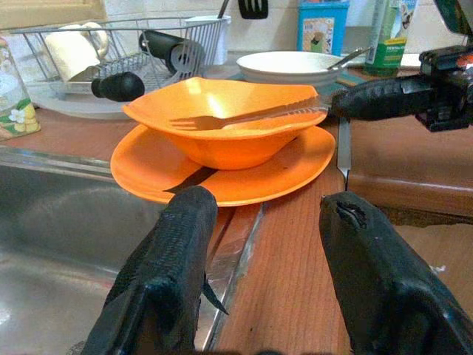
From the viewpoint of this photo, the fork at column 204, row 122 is 13 in away.
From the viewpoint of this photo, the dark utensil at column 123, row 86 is 17 in away.
